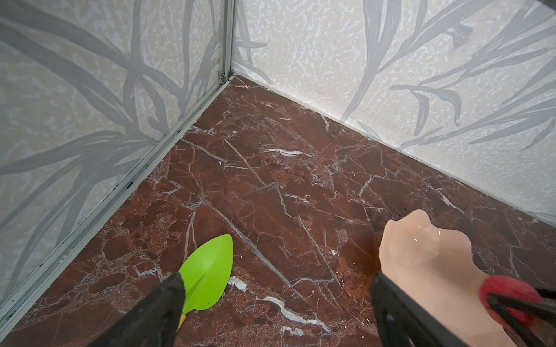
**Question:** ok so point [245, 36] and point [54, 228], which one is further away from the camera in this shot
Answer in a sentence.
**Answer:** Depth comparison of point [245, 36] and point [54, 228]: the farther is point [245, 36].

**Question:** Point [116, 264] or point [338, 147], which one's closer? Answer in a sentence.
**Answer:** Looking at point [338, 147] and point [116, 264], the camera sits closer to point [116, 264].

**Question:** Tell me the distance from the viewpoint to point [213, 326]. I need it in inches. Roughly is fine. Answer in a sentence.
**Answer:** From where the picture was taken, point [213, 326] is about 11 inches away.

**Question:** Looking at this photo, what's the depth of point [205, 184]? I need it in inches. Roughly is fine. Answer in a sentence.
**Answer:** Looking through the camera, point [205, 184] is about 15 inches away.

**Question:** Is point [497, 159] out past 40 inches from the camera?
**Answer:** Nope

